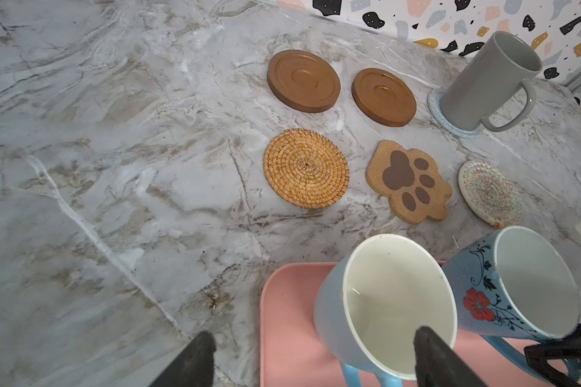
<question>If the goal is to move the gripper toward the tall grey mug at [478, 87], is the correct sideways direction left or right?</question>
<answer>Right.</answer>
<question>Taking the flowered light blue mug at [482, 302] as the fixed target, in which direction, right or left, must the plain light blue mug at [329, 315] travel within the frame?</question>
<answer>Right.</answer>
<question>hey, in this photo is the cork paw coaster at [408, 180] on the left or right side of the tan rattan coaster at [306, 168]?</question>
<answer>Right.</answer>
